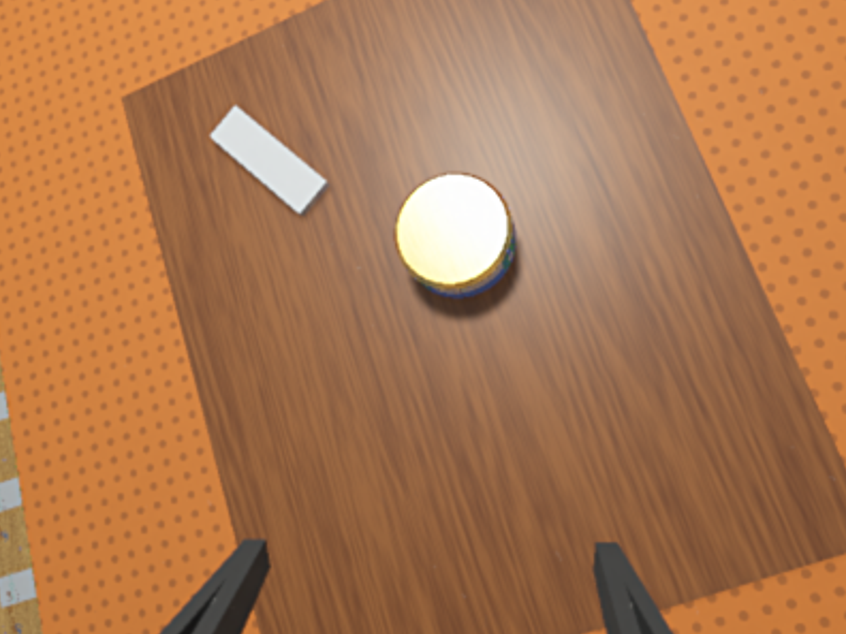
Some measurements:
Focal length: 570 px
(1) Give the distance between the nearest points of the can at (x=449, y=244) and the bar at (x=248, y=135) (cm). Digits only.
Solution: 8
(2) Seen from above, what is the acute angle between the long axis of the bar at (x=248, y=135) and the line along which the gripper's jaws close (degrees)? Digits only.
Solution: 41
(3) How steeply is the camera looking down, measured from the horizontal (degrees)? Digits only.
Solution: 72
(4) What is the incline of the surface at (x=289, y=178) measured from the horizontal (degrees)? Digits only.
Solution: 0
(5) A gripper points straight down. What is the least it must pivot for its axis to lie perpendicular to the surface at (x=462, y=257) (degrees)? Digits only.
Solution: 0
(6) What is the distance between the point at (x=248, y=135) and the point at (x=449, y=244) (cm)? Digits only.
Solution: 21
